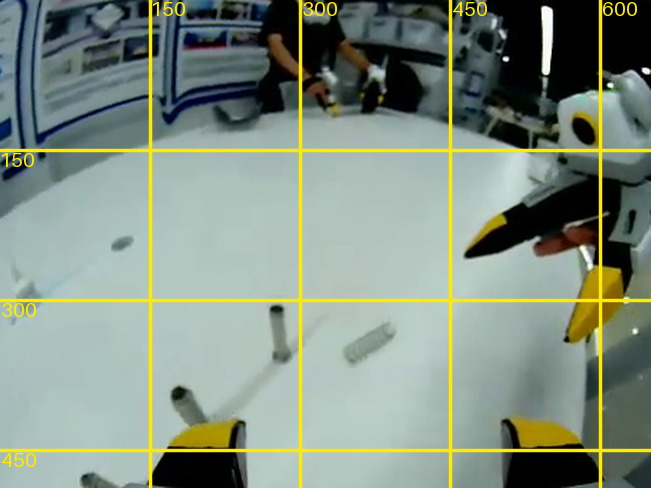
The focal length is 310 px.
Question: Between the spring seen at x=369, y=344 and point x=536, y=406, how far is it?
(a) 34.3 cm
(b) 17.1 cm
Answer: b

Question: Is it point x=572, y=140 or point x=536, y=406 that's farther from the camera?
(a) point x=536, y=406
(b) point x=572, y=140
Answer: a

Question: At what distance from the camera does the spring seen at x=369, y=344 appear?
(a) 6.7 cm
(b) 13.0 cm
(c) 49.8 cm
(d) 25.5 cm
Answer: d

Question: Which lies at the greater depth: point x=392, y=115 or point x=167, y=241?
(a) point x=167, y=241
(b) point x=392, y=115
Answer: b

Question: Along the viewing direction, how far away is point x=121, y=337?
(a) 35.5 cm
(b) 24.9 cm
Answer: b

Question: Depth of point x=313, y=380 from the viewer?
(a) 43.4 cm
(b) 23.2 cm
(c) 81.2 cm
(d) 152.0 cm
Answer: b

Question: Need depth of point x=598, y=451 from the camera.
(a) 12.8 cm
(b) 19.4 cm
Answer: b

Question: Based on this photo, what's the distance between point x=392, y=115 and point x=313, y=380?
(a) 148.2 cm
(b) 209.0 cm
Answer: a

